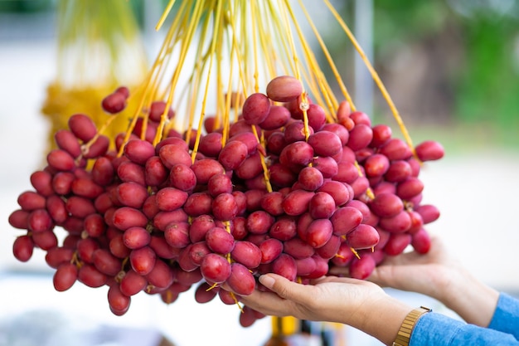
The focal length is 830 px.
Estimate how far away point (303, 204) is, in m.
0.89
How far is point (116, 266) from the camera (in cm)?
95.1
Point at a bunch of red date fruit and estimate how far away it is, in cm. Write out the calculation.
Location: (225, 202)
Edges: (9, 218), (420, 182)
Span in the image = √((420 − 9)² + (218 − 182)²) = 413 px
Real span ≈ 46.0 cm
Distance from the camera = focal length × real span / span in the image = 830 × 46.0 / 413 = 92.4 cm
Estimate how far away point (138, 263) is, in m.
0.90
